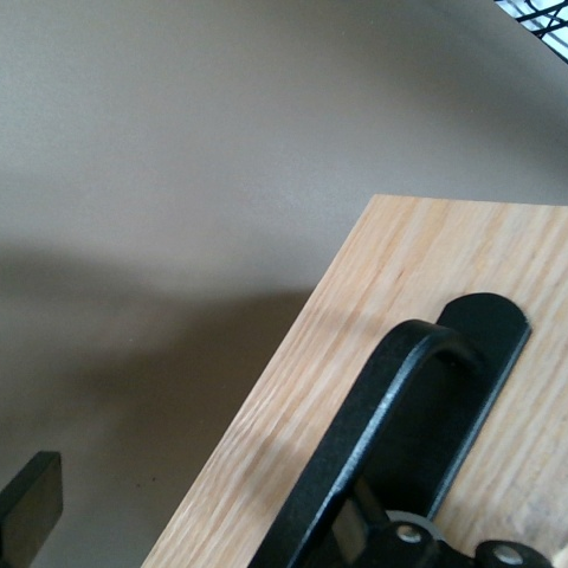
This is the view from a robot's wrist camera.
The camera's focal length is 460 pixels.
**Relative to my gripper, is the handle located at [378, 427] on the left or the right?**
Pretty sure it's right.

